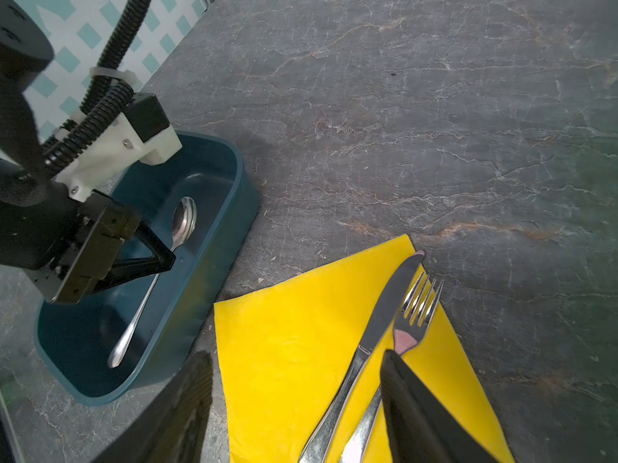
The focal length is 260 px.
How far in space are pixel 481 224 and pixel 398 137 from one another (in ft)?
0.39

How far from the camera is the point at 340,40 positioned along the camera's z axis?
14.77 inches

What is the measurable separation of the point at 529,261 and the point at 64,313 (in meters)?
0.44

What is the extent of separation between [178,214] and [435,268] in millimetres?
264

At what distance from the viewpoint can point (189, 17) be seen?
584 millimetres

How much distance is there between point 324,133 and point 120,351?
0.33m

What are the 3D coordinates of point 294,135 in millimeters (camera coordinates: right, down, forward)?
(-19, -116, 330)

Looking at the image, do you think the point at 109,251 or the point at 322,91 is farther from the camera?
the point at 322,91

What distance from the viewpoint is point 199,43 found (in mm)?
497

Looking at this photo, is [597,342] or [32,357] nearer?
[597,342]

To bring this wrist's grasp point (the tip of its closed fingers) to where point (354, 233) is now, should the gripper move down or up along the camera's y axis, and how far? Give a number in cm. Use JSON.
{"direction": "up", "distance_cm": 4.6}

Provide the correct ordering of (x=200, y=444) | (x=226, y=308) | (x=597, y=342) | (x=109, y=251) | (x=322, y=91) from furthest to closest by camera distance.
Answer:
1. (x=322, y=91)
2. (x=226, y=308)
3. (x=597, y=342)
4. (x=109, y=251)
5. (x=200, y=444)

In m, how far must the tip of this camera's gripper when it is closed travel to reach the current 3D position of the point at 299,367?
0.14

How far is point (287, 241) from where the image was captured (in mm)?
277

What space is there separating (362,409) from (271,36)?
1.659 ft

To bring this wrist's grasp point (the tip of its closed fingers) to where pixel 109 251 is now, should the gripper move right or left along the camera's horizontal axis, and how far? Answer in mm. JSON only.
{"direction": "left", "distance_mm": 125}

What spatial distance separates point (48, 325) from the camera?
248 mm

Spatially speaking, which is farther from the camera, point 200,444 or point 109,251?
point 109,251

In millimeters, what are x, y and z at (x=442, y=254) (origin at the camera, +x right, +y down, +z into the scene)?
(114, 18, 231)

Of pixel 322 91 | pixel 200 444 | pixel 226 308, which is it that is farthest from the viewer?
pixel 322 91

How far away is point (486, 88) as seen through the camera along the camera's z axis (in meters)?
0.28

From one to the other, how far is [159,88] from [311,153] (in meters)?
0.37

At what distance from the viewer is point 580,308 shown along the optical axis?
0.20 metres

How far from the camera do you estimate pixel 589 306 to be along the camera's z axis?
0.634ft

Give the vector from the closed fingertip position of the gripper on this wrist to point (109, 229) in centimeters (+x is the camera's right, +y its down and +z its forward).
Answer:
(-12.2, -4.8, 6.5)

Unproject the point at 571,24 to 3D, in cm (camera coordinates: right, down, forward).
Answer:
(27.4, -20.3, 27.8)

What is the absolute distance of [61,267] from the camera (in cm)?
15.3
